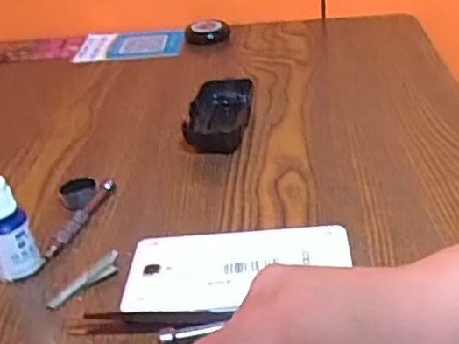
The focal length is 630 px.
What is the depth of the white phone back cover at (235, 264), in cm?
40.9
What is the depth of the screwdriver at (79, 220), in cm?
47.2
